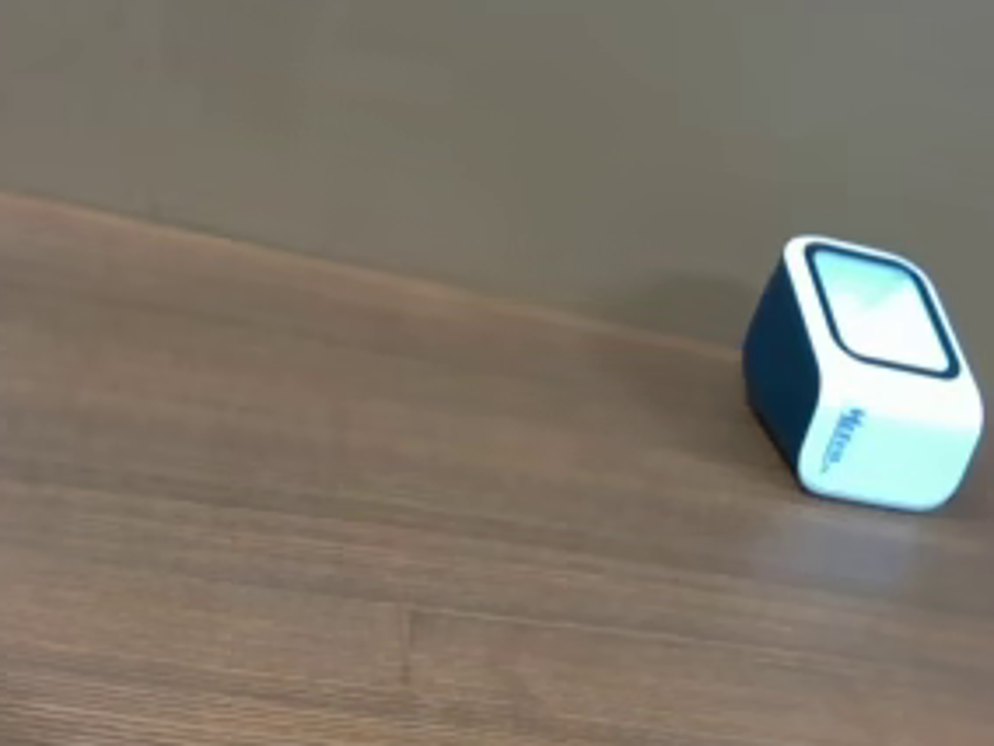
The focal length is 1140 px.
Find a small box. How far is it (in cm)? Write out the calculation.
Pixel: (855, 369)
Opposite edges: (747, 349), (976, 400)
Span in pixels = sqrt((976 - 747)^2 + (400 - 349)^2) = 235 px
True span ≈ 11.6 cm
Distance from the camera = focal length * true span / span in pixels = 1140 * 11.6 / 235 = 56.3 cm
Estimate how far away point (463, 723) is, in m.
0.352
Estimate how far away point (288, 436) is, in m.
0.465
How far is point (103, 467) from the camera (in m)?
0.414
